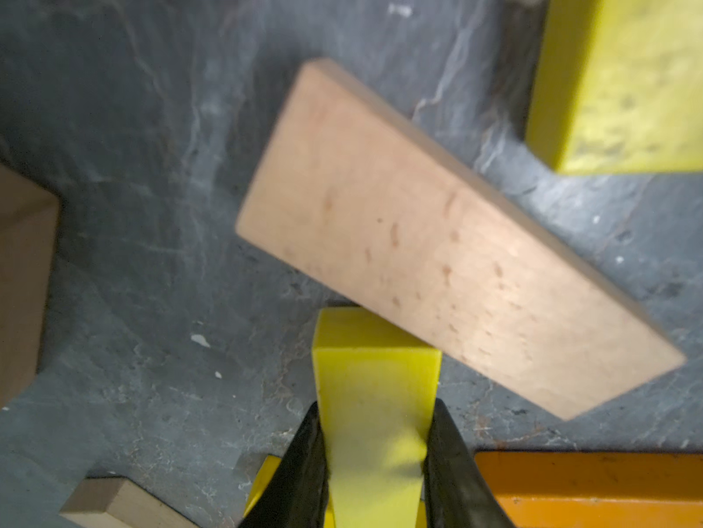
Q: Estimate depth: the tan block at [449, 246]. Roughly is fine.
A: 5cm.
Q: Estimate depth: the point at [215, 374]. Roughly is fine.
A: 10cm.
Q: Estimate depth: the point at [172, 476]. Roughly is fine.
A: 16cm.
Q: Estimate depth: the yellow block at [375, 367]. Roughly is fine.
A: 7cm.
